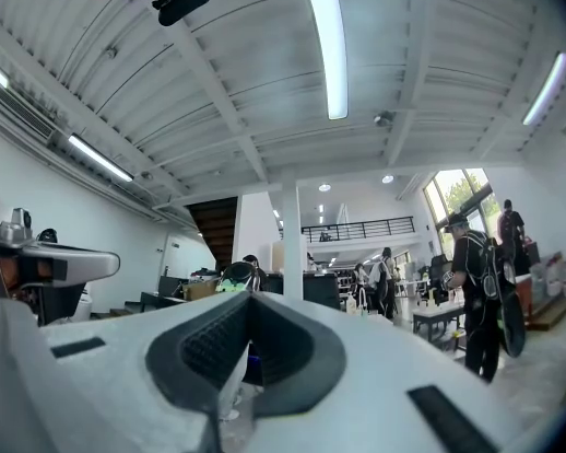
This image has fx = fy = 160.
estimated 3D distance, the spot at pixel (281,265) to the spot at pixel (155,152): 3.35m
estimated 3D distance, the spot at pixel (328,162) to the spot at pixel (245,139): 1.28m
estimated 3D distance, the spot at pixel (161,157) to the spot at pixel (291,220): 2.19m
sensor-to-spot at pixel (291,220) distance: 2.20m
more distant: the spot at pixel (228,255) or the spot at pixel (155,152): the spot at pixel (228,255)
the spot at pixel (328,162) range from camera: 2.36m
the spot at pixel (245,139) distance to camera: 1.71m
